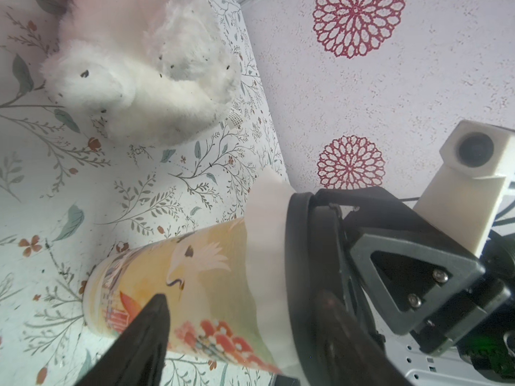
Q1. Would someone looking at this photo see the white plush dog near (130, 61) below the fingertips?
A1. No

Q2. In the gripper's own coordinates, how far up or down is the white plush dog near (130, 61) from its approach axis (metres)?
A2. Up 0.071 metres

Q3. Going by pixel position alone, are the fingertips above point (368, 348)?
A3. Yes

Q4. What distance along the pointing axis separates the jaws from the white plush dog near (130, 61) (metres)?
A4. 0.131 metres

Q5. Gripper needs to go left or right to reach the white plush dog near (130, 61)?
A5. Left

